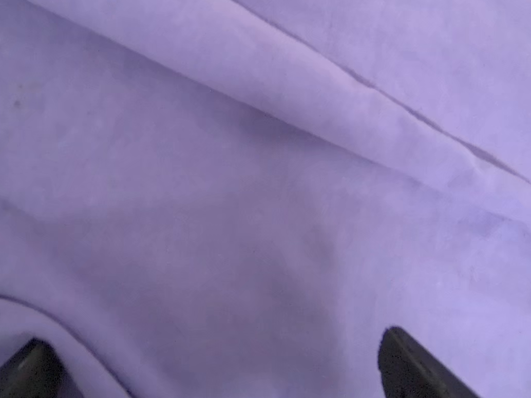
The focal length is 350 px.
Prompt: How far should you strafe to line up with the lavender cloth t-shirt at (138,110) (inches)?
Response: 1.0 in left

Prompt: In the wrist camera's image, what's the vertical gap between the lavender cloth t-shirt and the gripper's pointing direction (inches)?
Response: 2.0 in up

Prompt: Moving forward 0.9 in along where it's aimed, does the hand stay short of the lavender cloth t-shirt? (Y/N)
Response: Y

